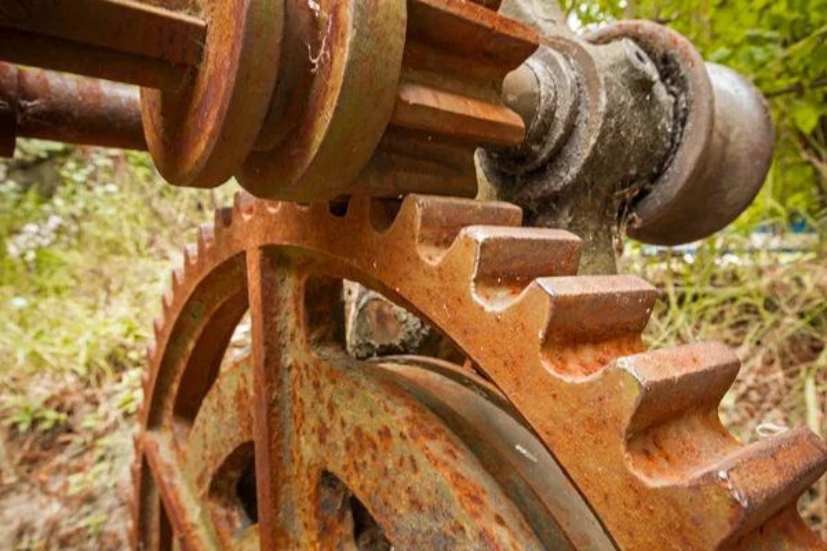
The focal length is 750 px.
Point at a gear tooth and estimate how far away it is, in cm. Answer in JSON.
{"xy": [591, 320], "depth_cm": 36.2}
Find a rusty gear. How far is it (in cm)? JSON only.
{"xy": [386, 420], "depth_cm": 44.4}
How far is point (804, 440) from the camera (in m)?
0.35
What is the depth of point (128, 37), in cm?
34.5
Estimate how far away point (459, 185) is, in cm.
43.0
